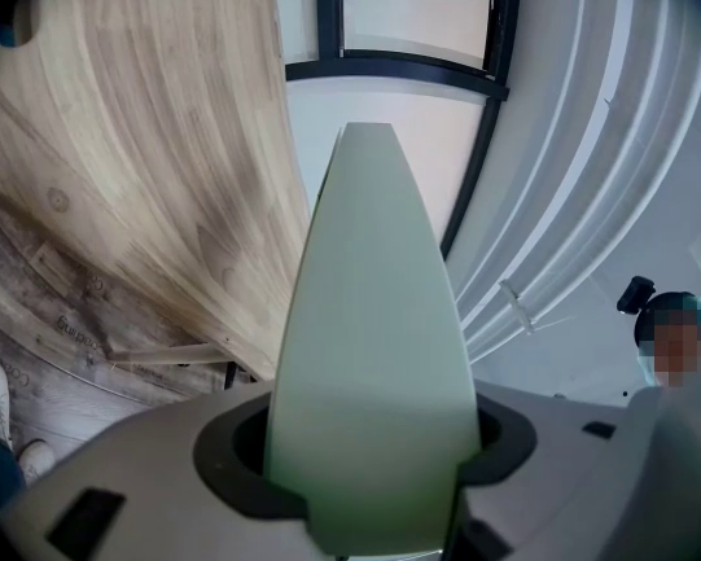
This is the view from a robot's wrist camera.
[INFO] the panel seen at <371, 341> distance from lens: 86 mm
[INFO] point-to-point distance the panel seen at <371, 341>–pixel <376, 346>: 3 mm
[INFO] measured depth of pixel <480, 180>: 979 mm
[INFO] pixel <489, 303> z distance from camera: 1292 mm
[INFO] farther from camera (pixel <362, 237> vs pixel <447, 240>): pixel <447, 240>
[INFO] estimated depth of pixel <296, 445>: 62 mm
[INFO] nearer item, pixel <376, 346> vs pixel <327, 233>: pixel <376, 346>
